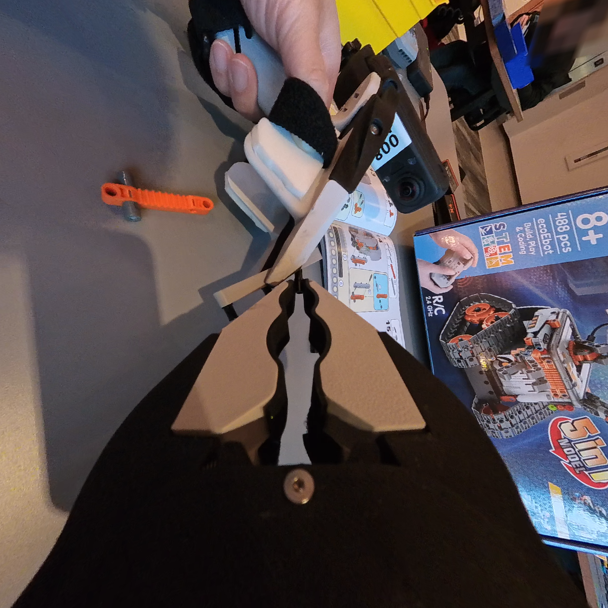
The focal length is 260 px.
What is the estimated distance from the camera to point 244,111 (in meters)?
0.16

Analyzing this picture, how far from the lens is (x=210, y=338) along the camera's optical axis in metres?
0.09

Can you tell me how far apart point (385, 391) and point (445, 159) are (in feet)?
1.99

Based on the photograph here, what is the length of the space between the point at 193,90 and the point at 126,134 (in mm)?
64

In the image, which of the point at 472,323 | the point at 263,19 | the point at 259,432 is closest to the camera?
the point at 259,432

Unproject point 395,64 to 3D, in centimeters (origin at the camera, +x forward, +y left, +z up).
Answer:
(41.8, -14.6, 38.3)

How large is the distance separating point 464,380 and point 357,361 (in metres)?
0.26

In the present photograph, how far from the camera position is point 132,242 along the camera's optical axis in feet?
0.45

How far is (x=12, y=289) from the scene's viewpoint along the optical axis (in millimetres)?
106

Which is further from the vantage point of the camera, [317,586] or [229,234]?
[229,234]

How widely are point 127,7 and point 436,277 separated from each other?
327 mm

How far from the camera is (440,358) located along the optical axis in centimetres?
28.9

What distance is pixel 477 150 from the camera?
404.1 cm

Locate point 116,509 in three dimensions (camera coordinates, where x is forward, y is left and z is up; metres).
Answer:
(0.050, 0.036, -0.040)

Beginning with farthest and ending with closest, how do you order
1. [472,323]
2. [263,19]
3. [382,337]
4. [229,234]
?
[472,323] → [229,234] → [263,19] → [382,337]

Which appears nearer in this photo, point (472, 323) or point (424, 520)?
point (424, 520)

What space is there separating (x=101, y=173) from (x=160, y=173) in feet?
0.10

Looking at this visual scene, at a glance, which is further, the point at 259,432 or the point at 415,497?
the point at 259,432

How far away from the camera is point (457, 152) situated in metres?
3.25

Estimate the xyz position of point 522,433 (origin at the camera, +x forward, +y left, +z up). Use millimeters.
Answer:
(253, -212, -126)

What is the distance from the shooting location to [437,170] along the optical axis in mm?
206

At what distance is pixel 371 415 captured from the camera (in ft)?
0.22

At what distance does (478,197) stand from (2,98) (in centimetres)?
453.9
